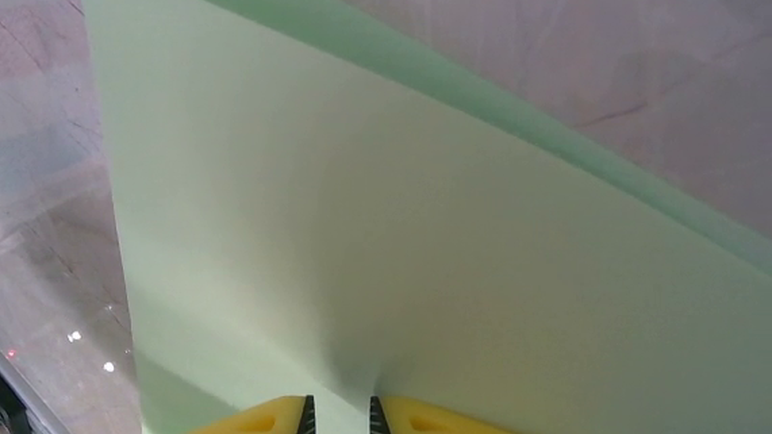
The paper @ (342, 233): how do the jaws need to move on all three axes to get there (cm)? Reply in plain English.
For the jaws to reach the paper @ (342, 233), they need to travel 0.0 centimetres left, 3.9 centimetres up and 0.3 centimetres back.
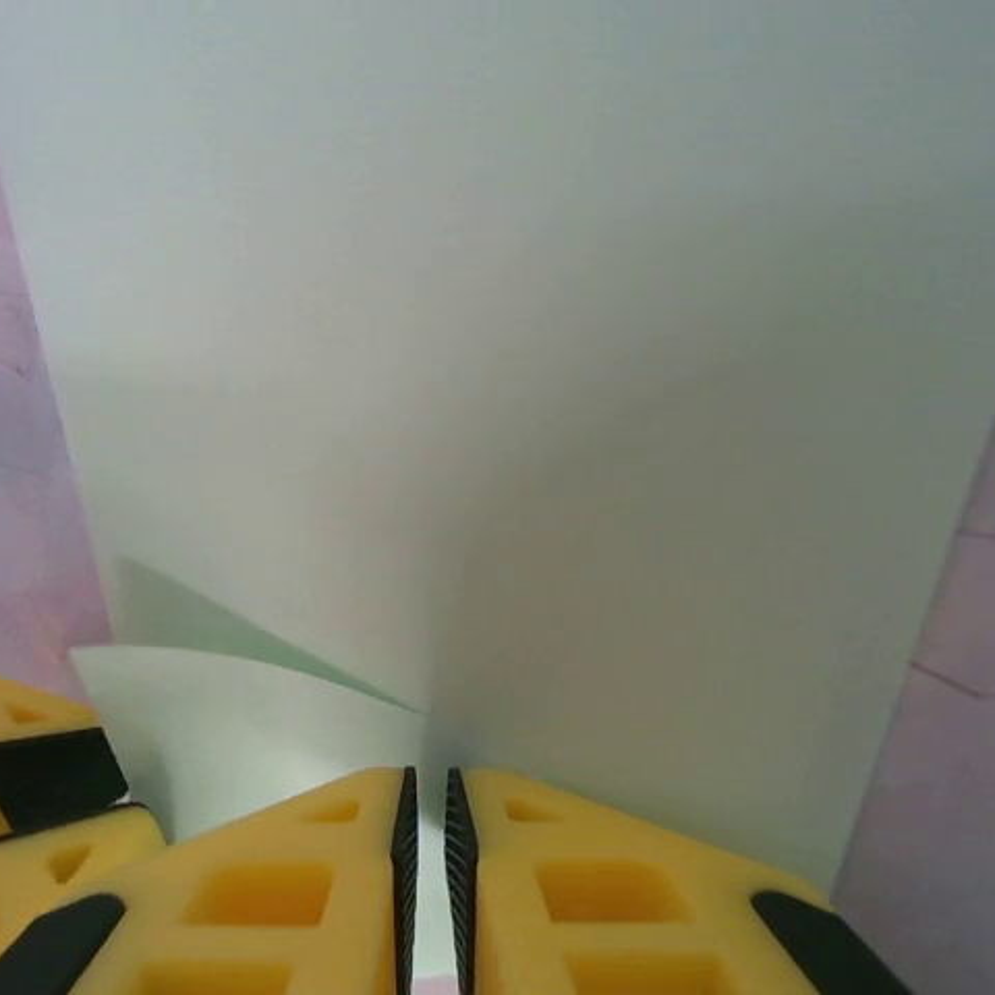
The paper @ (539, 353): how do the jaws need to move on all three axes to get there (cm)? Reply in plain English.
For the jaws to reach the paper @ (539, 353), they need to travel 0.9 centimetres right, 5.2 centimetres up and 0.2 centimetres forward.
